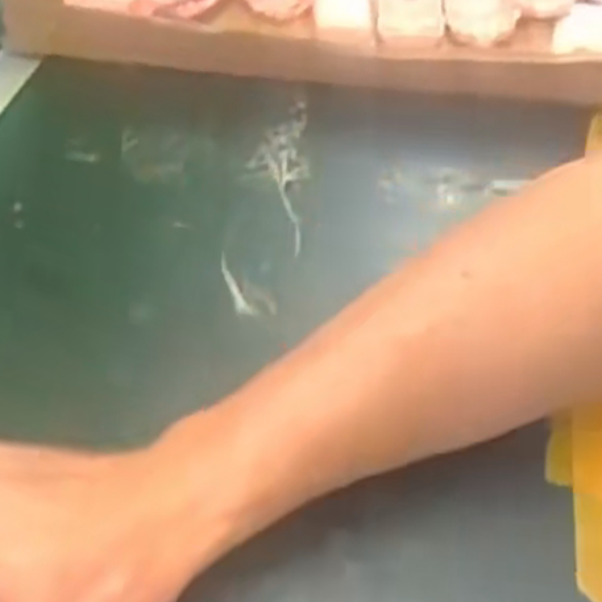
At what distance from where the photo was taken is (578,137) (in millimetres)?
691

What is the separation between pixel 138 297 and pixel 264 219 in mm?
91

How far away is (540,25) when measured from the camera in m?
0.732

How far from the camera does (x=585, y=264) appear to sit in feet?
1.342

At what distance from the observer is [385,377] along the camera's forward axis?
39.3 centimetres

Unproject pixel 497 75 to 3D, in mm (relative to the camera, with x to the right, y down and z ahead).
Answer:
(123, -142, 646)

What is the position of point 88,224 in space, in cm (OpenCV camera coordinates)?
(-12.2, -4.4, 58.0)

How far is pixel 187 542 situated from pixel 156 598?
0.076ft

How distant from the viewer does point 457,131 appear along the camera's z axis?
0.692 m

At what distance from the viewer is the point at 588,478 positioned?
1.494 feet

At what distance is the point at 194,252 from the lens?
0.555 m

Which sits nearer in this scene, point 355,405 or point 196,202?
point 355,405

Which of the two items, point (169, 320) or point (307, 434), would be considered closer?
point (307, 434)

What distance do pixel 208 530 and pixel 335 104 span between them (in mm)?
376

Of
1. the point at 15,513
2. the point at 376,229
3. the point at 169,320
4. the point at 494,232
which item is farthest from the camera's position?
the point at 376,229

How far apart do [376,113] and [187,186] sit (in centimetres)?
15.8

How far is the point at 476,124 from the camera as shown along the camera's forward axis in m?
0.687

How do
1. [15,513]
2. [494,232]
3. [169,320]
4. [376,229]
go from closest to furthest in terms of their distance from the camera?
1. [15,513]
2. [494,232]
3. [169,320]
4. [376,229]

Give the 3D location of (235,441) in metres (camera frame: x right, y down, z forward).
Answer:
(-0.025, 0.053, 0.398)

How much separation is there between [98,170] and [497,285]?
0.293m

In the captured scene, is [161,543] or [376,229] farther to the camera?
[376,229]

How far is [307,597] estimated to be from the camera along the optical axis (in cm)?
41.9

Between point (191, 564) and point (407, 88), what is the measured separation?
0.380 metres
